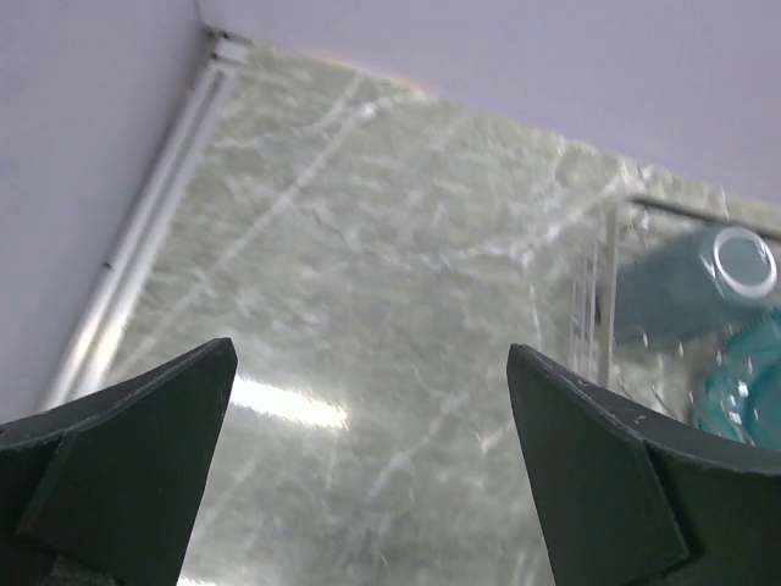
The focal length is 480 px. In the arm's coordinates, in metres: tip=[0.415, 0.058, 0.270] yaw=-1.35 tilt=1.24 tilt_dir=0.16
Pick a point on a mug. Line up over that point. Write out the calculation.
Mug: pixel (683, 294)
Spot straight below the gripper: (327, 426)
Gap right in the image ≈ 0.252 m
Gap up in the image ≈ 0.089 m
Image right, in the arm's axes = (cos(yaw), sin(yaw)) = (cos(-1.35), sin(-1.35)) = (0.219, -0.976)
Image up, in the arm's axes = (-sin(yaw), cos(yaw)) = (0.976, 0.219)
Move = gap right × image right + gap up × image up = 0.252 × (0.219, -0.976) + 0.089 × (0.976, 0.219) = (0.142, -0.226) m
Target = tip + move = (0.415, 0.058) + (0.142, -0.226) = (0.557, -0.168) m
Length of the move = √(0.142² + (-0.226)²) = 0.267 m
Lined up already (within 0.02 m)? 0.267 ≥ 0.02, so no
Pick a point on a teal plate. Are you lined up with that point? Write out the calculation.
Teal plate: pixel (745, 391)
Spot straight below the gripper: (327, 426)
Gap right in the image ≈ 0.347 m
Gap up in the image ≈ 0.031 m
Image right, in the arm's axes = (cos(yaw), sin(yaw)) = (cos(-1.35), sin(-1.35)) = (0.219, -0.976)
Image up, in the arm's axes = (-sin(yaw), cos(yaw)) = (0.976, 0.219)
Move = gap right × image right + gap up × image up = 0.347 × (0.219, -0.976) + 0.031 × (0.976, 0.219) = (0.106, -0.332) m
Target = tip + move = (0.415, 0.058) + (0.106, -0.332) = (0.521, -0.274) m
Length of the move = √(0.106² + (-0.332)²) = 0.349 m
Lined up (within 0.02 m)? 0.349 ≥ 0.02, so no
